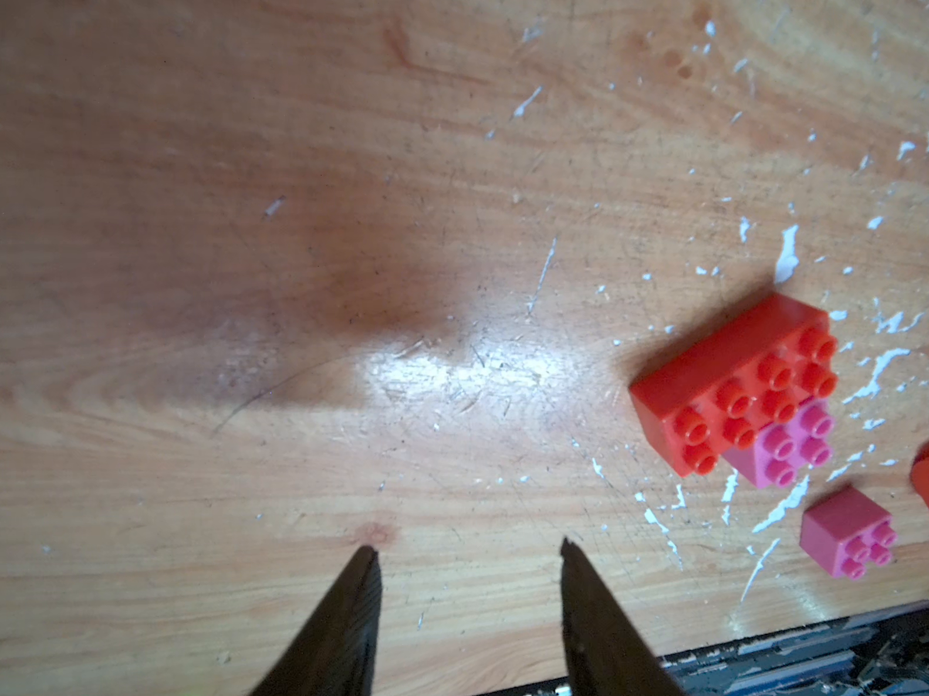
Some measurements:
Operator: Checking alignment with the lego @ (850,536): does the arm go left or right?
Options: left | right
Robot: right
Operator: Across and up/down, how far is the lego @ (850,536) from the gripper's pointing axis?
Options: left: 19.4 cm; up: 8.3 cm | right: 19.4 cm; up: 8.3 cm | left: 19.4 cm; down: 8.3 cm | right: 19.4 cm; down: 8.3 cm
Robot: right: 19.4 cm; down: 8.3 cm
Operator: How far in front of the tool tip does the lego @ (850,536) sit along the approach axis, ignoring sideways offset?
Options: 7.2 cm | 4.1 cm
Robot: 7.2 cm
